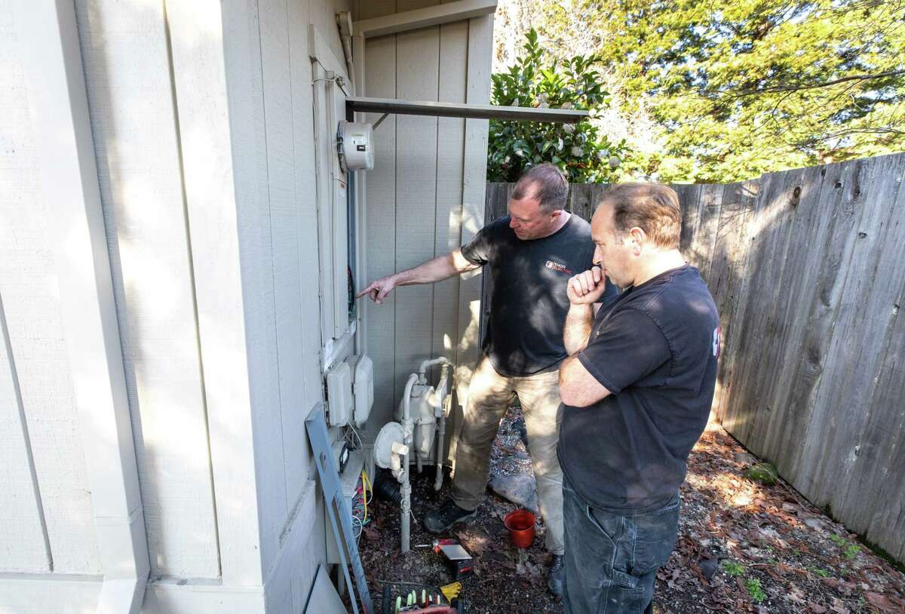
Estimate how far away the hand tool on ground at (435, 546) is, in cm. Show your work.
Endpoints: (415, 549), (455, 539)
Physical size ~ 23.7 cm
Size in the image = sqrt((455 - 415)**2 + (549 - 539)**2) = 41 px
Focal length ~ 420 px
Depth = focal length * physical size / size in the image = 420 * 23.7 / 41 = 242.8 cm
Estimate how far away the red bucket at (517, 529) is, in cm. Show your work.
Endpoints: (519, 508), (519, 548)
Physical size ~ 22.0 cm
Size in the image = 548 - 508 = 40 px
Depth = focal length * physical size / size in the image = 420 * 22.0 / 40 = 231.0 cm
